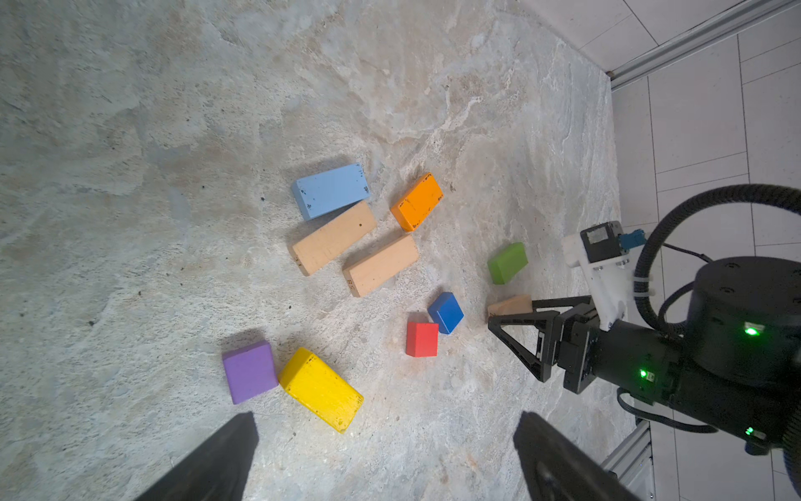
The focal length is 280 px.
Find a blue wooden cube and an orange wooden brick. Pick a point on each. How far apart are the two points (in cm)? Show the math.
Blue wooden cube: pixel (447, 312), depth ≈ 29.1 cm
Orange wooden brick: pixel (417, 201), depth ≈ 27.8 cm
Offset in the image plane ≈ 11.0 cm
Depth offset = 29.1 − 27.8 = 1.3 cm
Distance = √(offset in the image plane² + depth offset²) = √(11.0² + 1.3²) = 11.1 cm
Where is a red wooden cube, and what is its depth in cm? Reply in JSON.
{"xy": [421, 339], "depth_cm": 27.1}
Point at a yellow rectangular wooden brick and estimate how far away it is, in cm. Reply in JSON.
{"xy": [320, 389], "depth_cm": 20.1}
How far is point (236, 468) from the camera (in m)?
0.079
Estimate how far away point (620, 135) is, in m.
0.652
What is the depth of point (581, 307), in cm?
28.5
